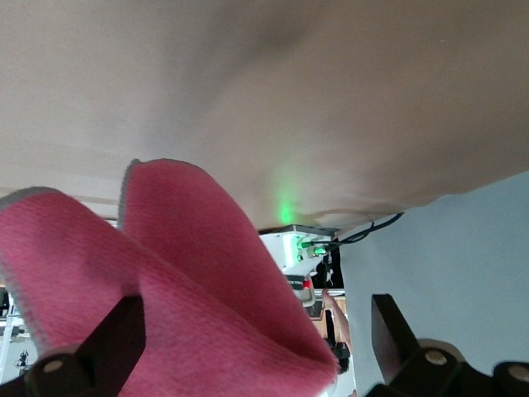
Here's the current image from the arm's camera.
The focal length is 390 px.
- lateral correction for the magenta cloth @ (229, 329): left
